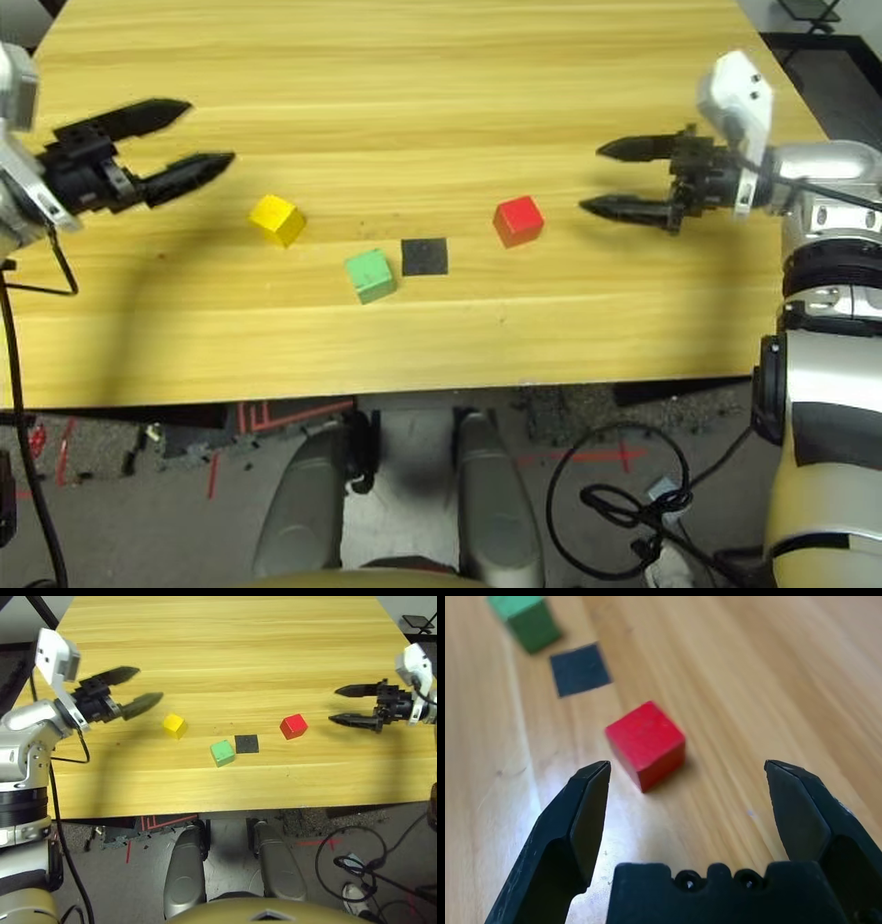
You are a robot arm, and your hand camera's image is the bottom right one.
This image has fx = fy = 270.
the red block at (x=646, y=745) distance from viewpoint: 16.9 centimeters.
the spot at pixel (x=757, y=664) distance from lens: 25.1 centimeters.
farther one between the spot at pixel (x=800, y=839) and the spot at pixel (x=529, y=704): The spot at pixel (x=529, y=704).
